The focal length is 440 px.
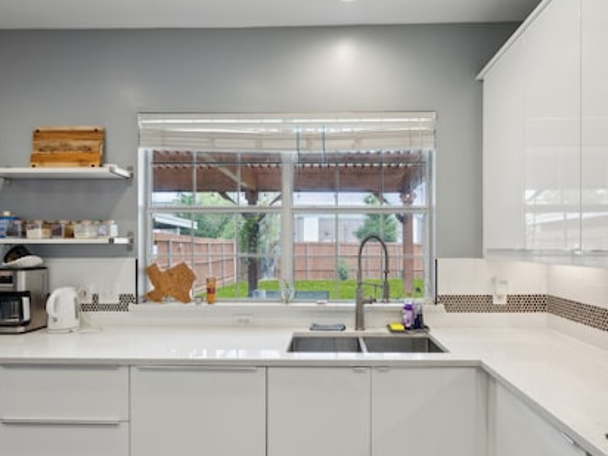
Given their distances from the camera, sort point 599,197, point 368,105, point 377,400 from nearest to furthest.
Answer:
point 599,197 → point 377,400 → point 368,105

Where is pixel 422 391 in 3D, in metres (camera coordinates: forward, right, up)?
(1.80, 0.51, -0.70)

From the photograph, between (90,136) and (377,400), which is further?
(90,136)

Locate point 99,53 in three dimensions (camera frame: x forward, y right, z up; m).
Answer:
(2.74, -1.22, 1.04)

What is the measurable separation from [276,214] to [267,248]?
222mm

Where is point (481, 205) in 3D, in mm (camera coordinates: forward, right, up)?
(2544, 1055, 128)

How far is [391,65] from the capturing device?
2.62 metres

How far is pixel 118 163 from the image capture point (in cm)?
270

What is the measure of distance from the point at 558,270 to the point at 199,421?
201 cm

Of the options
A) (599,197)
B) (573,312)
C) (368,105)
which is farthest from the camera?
(368,105)

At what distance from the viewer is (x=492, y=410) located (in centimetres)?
173

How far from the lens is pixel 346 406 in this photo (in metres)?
1.82

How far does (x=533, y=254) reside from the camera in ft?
6.14

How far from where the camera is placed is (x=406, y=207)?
2705 mm

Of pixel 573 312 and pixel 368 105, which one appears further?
pixel 368 105

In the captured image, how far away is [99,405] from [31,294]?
0.93 metres

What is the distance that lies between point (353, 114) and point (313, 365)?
58.6 inches

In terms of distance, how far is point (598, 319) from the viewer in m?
1.97

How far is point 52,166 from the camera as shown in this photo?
2.60 metres

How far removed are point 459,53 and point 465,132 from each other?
0.46 meters

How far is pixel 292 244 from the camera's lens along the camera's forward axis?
2763 mm

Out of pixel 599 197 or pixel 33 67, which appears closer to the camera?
pixel 599 197

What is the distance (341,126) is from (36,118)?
184 cm
